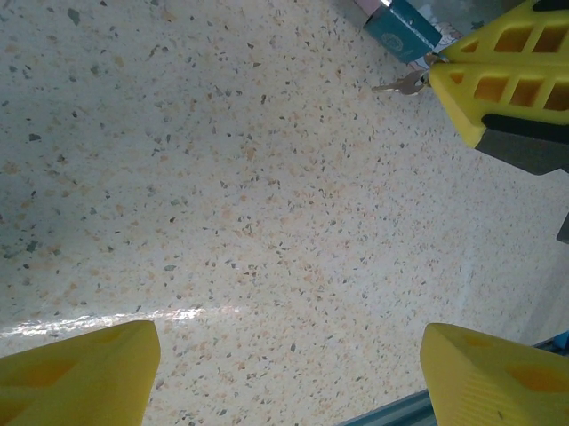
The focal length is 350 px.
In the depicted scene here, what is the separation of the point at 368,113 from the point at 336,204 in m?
0.05

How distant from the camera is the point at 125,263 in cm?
13.0

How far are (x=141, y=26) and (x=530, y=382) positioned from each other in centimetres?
14.9

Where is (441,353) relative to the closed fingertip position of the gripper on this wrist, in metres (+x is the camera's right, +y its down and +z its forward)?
(0.036, 0.000, -0.011)

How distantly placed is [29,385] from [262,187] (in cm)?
11.2

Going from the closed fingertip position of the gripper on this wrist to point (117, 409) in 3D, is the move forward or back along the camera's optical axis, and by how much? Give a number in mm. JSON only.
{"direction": "back", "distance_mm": 19}

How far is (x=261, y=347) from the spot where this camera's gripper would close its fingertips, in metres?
0.09

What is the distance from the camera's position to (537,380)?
0.229 feet

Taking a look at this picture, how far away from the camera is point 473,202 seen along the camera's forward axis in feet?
0.93

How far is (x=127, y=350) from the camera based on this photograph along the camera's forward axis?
0.255 ft

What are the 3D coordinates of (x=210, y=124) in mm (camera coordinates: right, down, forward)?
(-30, -36, 140)

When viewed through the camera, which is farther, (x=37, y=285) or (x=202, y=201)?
(x=202, y=201)

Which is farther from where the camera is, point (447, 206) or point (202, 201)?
point (447, 206)

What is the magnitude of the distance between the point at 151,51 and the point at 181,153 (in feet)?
0.12

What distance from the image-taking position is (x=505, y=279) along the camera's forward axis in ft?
1.17

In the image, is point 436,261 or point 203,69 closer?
point 203,69

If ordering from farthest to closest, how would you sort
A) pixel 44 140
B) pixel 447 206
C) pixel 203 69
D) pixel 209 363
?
pixel 447 206 → pixel 209 363 → pixel 203 69 → pixel 44 140

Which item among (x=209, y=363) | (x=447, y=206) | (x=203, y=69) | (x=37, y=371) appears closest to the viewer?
(x=37, y=371)

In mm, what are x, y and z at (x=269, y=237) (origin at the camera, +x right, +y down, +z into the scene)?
(-7, 12, 168)

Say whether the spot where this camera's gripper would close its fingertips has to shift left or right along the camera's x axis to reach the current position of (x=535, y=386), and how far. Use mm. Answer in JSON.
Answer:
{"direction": "right", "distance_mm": 50}

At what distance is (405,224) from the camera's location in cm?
23.3

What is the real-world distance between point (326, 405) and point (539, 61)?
21.2 centimetres

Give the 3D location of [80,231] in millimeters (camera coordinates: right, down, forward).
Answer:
(-71, 6, 119)

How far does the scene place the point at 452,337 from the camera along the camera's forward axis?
7.9 centimetres

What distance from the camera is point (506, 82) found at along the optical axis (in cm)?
12.7

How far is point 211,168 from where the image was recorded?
14.3 centimetres

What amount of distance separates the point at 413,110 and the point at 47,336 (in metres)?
0.22
